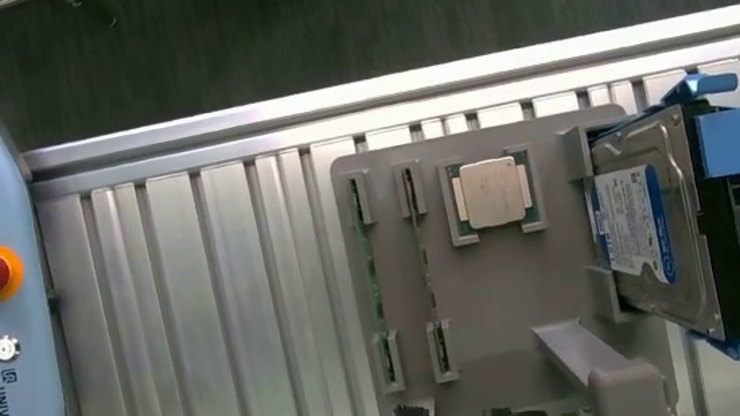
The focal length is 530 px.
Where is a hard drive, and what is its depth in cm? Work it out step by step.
Position in the image: (668, 201)
Opposite edges: (660, 110), (687, 328)
Span in the image = sqrt((687 - 660)**2 + (328 - 110)**2) = 220 px
Physical span ~ 10.2 cm
Distance from the camera = focal length * physical span / span in the image = 530 * 10.2 / 220 = 24.6 cm
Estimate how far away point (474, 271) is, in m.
0.36
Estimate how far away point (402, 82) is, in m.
0.37
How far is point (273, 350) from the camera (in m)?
0.37
